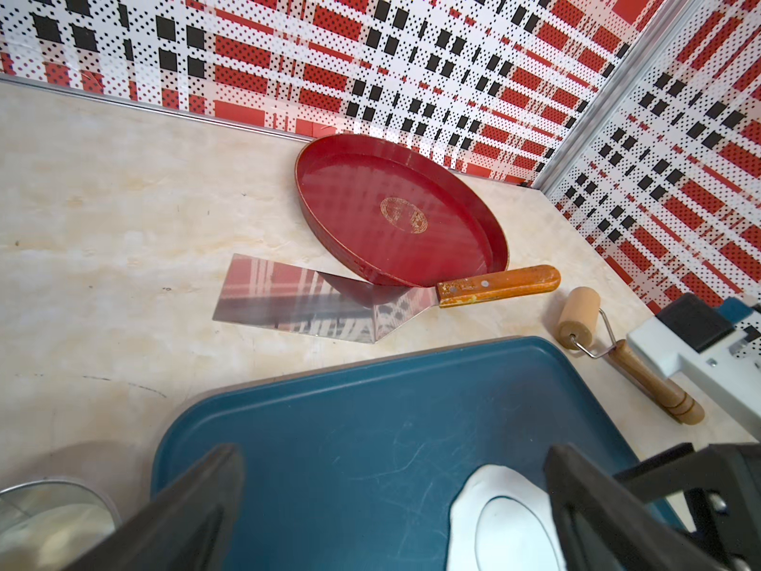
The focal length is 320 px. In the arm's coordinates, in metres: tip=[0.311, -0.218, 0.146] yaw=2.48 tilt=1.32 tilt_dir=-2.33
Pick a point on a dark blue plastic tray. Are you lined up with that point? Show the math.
Dark blue plastic tray: pixel (364, 443)
Going straight down, the gripper lands at: (304, 551)
Gap right in the image ≈ 0.029 m
Gap up in the image ≈ 0.058 m
Image right, in the arm's axes = (cos(yaw), sin(yaw)) = (cos(2.48), sin(2.48)) = (-0.789, 0.614)
Image up, in the arm's axes = (-sin(yaw), cos(yaw)) = (-0.614, -0.789)
Move = gap right · image right + gap up · image up = 0.029 · (-0.789, 0.614) + 0.058 · (-0.614, -0.789) = (-0.058, -0.028) m
Target = tip + move = (0.311, -0.218) + (-0.058, -0.028) = (0.253, -0.246) m
Distance to move = √((-0.058)² + (-0.028)²) = 0.064 m
Lined up (within 0.02 m)? 0.064 ≥ 0.02, so no
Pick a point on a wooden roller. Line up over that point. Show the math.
Wooden roller: pixel (577, 324)
Going straight down, the gripper lands at: (304, 551)
Gap right in the image ≈ 0.272 m
Gap up in the image ≈ 0.212 m
Image right, in the arm's axes = (cos(yaw), sin(yaw)) = (cos(2.48), sin(2.48)) = (-0.789, 0.614)
Image up, in the arm's axes = (-sin(yaw), cos(yaw)) = (-0.614, -0.789)
Move = gap right · image right + gap up · image up = 0.272 · (-0.789, 0.614) + 0.212 · (-0.614, -0.789) = (-0.345, 0.000) m
Target = tip + move = (0.311, -0.218) + (-0.345, 0.000) = (-0.034, -0.218) m
Distance to move = √((-0.345)² + 0.000²) = 0.345 m
Lined up before moving (within 0.02 m)? 0.345 ≥ 0.02, so no
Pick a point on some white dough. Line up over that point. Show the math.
White dough: pixel (501, 518)
Going straight down, the gripper lands at: (304, 551)
Gap right in the image ≈ 0.129 m
Gap up in the image ≈ 0.025 m
Image right, in the arm's axes = (cos(yaw), sin(yaw)) = (cos(2.48), sin(2.48)) = (-0.789, 0.614)
Image up, in the arm's axes = (-sin(yaw), cos(yaw)) = (-0.614, -0.789)
Move = gap right · image right + gap up · image up = 0.129 · (-0.789, 0.614) + 0.025 · (-0.614, -0.789) = (-0.117, 0.059) m
Target = tip + move = (0.311, -0.218) + (-0.117, 0.059) = (0.194, -0.159) m
Distance to move = √((-0.117)² + 0.059²) = 0.131 m
Lined up before moving (within 0.02 m)? 0.131 ≥ 0.02, so no
